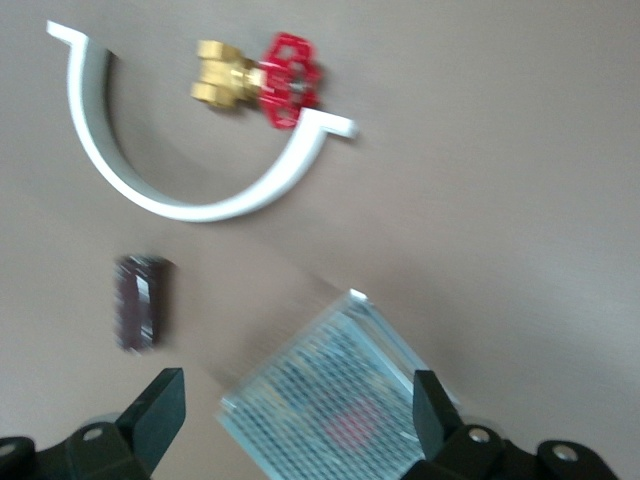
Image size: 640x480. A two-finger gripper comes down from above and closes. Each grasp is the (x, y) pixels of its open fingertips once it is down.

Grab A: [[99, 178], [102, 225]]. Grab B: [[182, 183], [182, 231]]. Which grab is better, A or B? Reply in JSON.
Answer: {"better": "B", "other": "misses"}

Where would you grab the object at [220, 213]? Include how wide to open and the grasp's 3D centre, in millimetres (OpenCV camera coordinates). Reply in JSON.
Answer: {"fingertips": [[195, 234], [198, 189]], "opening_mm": 30, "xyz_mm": [-84, -22, 258]}

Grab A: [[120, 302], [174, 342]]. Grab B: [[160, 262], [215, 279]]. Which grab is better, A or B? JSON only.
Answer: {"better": "A", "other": "finger_hits_object"}

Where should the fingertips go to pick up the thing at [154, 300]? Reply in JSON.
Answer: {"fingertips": [[109, 299], [188, 299]]}

